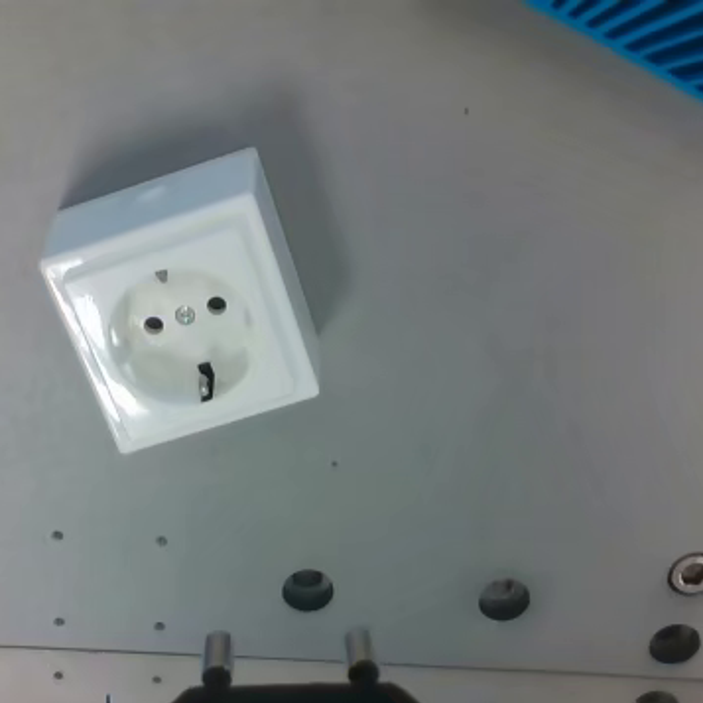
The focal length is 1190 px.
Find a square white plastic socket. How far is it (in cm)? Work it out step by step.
Pixel: (172, 274)
Endpoints: (141, 186), (219, 423)
Apparent span = √((219 − 141)² + (423 − 186)²) = 250 px
Physical span ≈ 7.2 cm
Depth = focal length × physical span ÷ apparent span = 1190 × 7.2 ÷ 250 = 34.3 cm
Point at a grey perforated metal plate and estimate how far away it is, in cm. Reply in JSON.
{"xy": [605, 323], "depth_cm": 37.6}
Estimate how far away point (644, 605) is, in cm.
42.8
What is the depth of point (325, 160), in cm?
35.0
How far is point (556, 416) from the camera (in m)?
0.391
